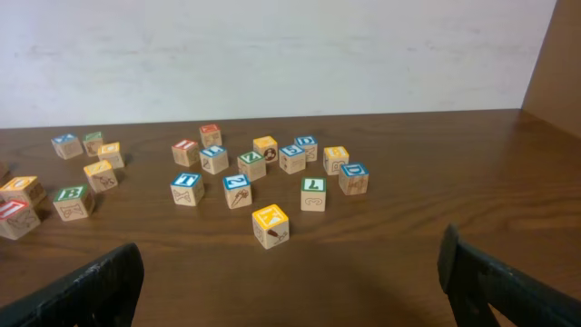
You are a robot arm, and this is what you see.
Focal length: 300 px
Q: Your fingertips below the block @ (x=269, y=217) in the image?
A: yes
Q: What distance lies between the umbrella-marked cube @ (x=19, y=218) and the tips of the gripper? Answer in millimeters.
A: approx. 384 millimeters
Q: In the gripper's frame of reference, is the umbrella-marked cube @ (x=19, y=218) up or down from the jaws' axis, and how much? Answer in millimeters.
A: down by 123 millimeters
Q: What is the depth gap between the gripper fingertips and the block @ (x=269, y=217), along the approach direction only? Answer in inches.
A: approx. 7.3 inches
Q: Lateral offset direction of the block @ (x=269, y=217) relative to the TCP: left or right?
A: left
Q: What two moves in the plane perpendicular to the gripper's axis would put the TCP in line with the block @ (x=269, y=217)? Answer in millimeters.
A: left by 21 millimeters, down by 110 millimeters
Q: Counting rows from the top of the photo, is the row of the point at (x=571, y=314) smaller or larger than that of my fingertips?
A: larger
